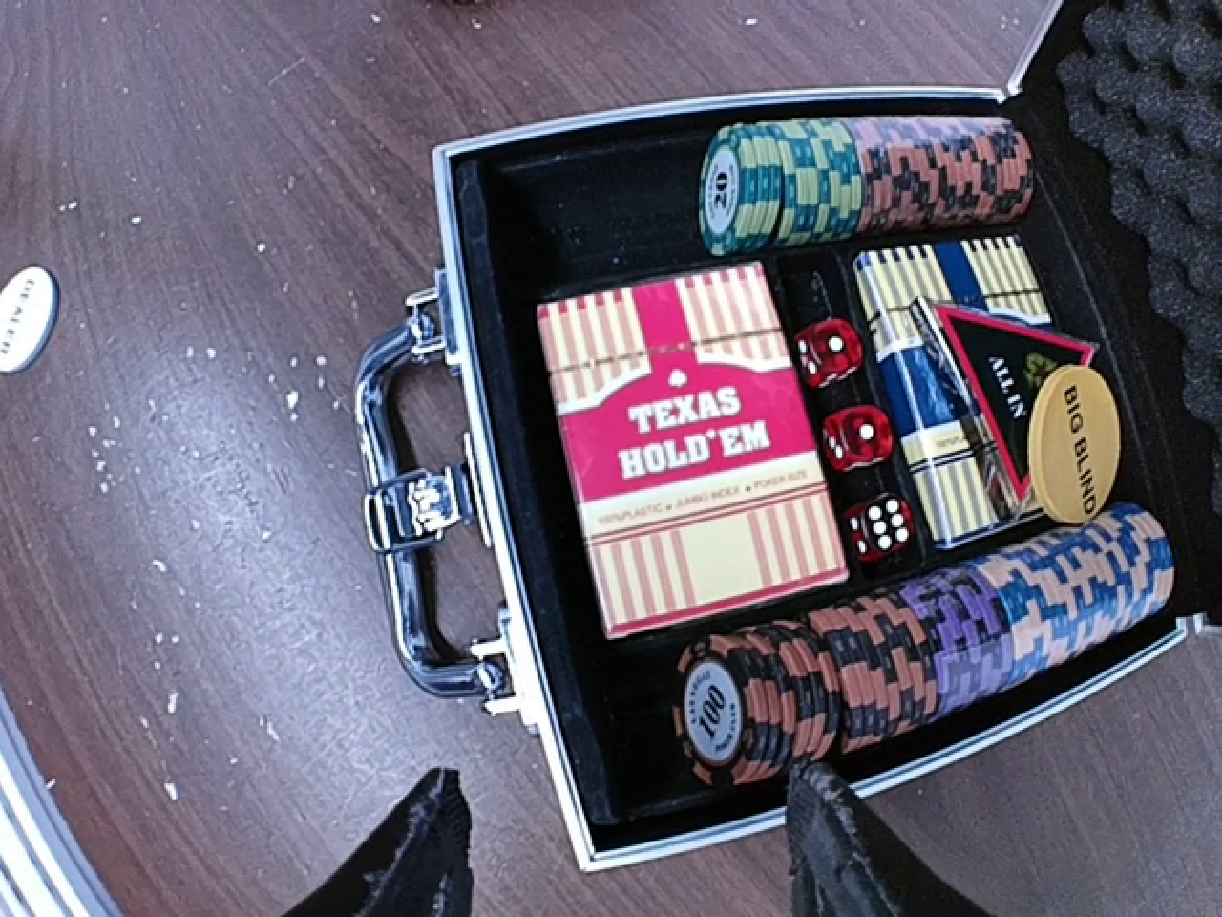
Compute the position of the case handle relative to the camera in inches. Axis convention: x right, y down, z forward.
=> (-2.1, 0.5, 6.4)
